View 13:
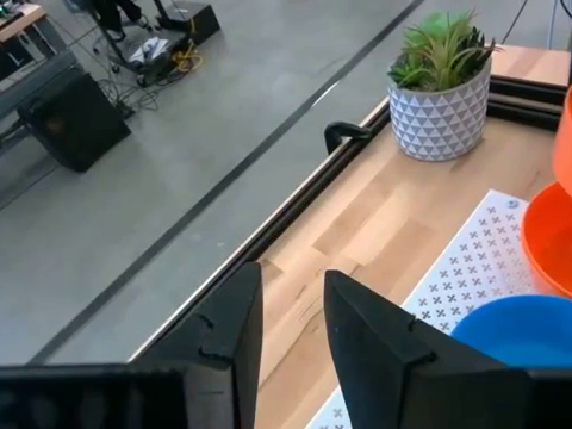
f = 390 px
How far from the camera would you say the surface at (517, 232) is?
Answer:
1ft
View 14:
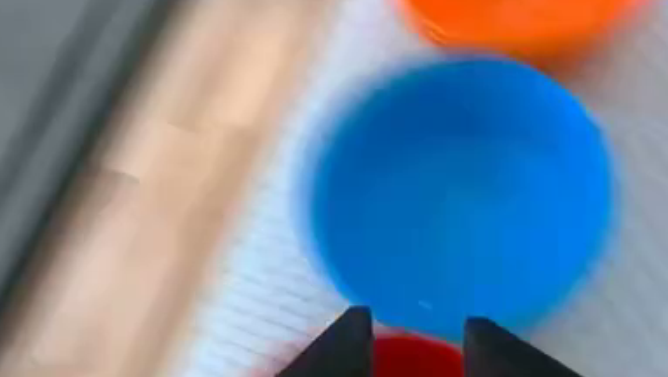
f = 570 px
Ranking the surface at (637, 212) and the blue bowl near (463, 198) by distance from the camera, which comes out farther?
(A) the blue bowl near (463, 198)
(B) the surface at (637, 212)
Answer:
B
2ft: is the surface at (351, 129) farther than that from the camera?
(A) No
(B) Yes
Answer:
A
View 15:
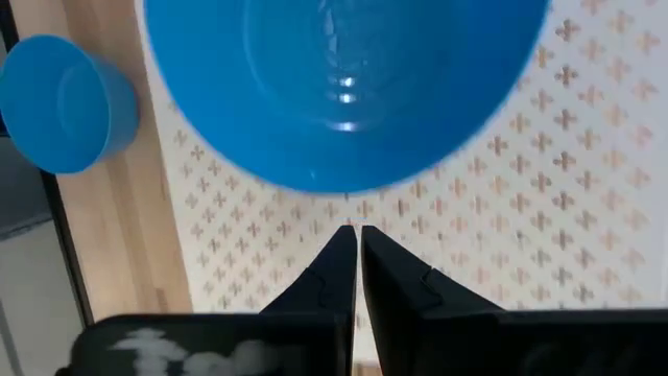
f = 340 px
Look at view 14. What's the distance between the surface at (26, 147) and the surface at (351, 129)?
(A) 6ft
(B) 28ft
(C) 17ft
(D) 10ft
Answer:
A
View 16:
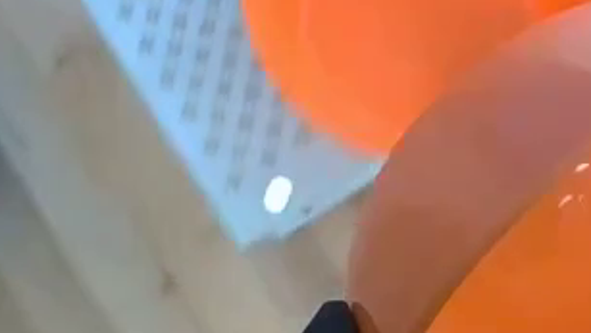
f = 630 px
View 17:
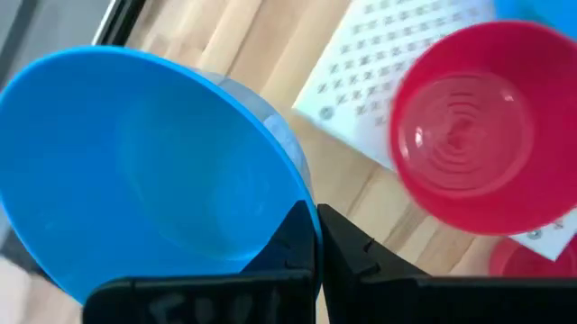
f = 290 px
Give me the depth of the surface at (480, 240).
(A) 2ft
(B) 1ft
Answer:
B
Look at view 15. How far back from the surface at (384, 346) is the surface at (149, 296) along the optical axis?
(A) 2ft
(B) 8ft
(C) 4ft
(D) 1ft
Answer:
D
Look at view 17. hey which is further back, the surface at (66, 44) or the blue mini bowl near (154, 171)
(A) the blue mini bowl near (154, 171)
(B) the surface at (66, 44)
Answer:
B
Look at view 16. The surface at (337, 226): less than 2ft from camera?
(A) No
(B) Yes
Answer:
B
